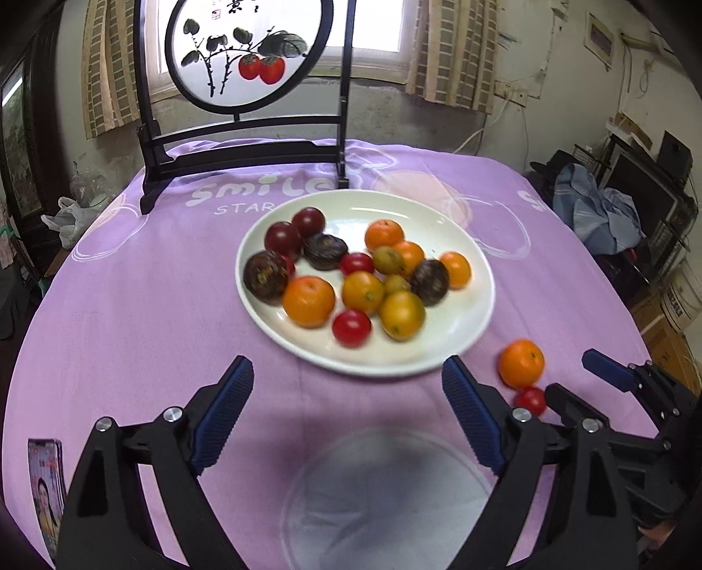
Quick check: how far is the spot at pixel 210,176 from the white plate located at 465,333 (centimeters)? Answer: 46.8 centimetres
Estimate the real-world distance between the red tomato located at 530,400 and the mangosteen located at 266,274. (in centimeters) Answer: 24.5 centimetres
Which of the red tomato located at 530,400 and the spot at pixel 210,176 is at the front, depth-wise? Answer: the red tomato located at 530,400
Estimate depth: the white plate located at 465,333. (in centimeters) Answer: 21.0 centimetres
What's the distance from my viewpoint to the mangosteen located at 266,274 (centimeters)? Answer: 21.2 centimetres
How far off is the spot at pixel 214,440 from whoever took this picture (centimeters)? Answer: 7.1 centimetres
